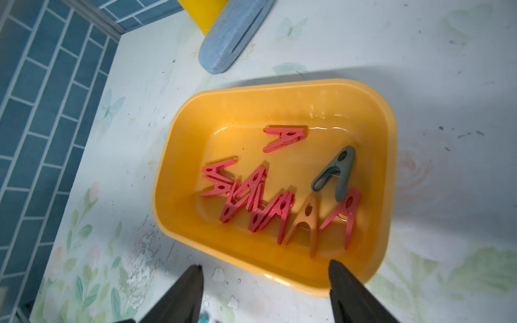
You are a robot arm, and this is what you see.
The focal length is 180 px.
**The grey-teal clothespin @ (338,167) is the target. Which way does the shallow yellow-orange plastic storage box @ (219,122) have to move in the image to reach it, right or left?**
Right.

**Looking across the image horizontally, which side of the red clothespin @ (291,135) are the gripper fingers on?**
Left.

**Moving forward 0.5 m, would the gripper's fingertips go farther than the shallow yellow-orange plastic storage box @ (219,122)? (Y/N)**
Y.

